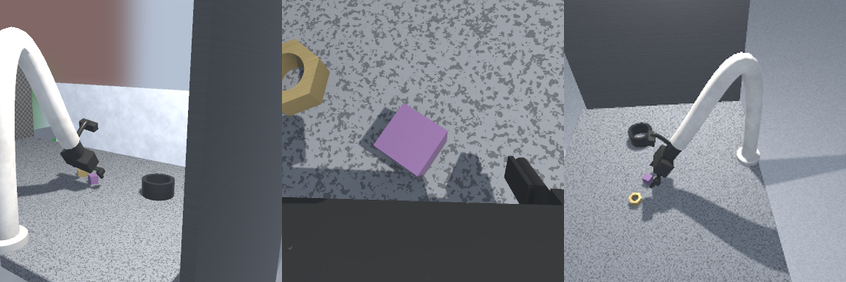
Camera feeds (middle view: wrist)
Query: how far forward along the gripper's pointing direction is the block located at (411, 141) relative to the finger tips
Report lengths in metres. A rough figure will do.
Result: 0.02m
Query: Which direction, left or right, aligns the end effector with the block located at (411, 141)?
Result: right
